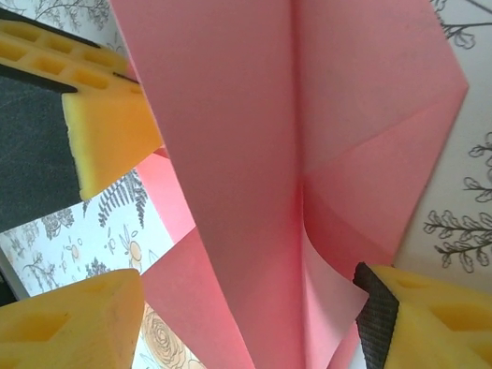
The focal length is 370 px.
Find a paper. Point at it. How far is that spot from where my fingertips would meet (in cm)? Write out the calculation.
Where the fingertips would meet: at (250, 283), depth ≈ 9.3 cm
Paper: at (292, 82), depth ≈ 10.8 cm
Ahead = object depth - fingertip depth = 10.8 - 9.3 = 1.5 cm
Right of the fingertips ≈ 1.2 cm
Down from the fingertips ≈ -5.4 cm
Straight-line distance = √(ahead² + right² + down²) = √(1.5² + 1.2² + (-5.4)²) = 5.7 cm
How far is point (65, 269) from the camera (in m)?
0.26
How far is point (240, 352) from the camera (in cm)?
11.3
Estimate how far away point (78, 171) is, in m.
0.11
